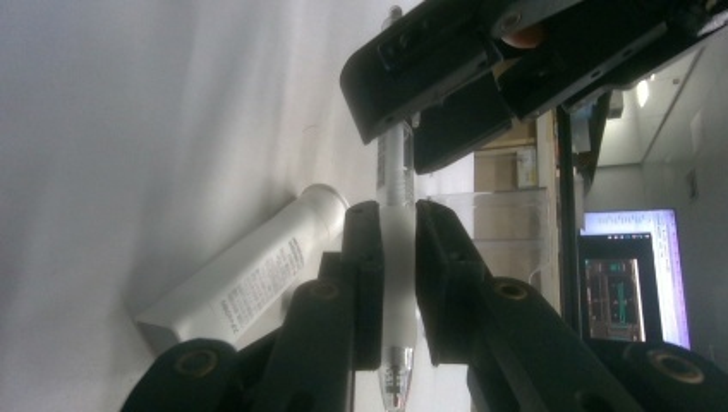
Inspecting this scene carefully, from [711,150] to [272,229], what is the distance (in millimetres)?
3963

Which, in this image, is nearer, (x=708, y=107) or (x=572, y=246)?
(x=572, y=246)

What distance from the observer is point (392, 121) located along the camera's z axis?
0.283ft

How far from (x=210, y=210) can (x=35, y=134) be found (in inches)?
2.12

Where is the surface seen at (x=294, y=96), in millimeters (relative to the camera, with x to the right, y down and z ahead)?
(-33, -53, 180)

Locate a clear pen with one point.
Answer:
[395,284]

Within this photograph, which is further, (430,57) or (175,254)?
(175,254)

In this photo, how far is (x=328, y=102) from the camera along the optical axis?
0.679 feet

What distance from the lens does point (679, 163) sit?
3238 mm

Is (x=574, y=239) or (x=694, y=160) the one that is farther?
(x=694, y=160)

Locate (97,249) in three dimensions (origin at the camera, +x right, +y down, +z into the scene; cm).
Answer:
(-7.2, 1.2, 10.0)

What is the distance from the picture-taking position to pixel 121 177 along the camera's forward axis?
10.6 cm

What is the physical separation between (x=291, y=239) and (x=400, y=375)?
7.1 centimetres

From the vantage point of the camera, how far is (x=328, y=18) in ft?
0.69

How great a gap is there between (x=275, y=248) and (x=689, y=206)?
4.07 m

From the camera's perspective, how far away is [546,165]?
4.647ft

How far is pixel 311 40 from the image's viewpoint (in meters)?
0.19

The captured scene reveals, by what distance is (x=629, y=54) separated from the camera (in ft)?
0.40
